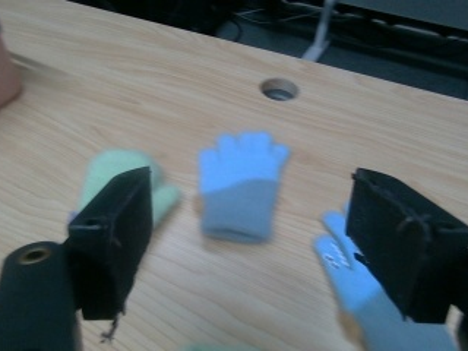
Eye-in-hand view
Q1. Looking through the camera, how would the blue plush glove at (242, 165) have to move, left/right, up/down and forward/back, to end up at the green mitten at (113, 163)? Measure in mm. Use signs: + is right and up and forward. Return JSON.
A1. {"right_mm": -116, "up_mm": 2, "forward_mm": -21}

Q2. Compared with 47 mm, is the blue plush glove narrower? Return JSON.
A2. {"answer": false}

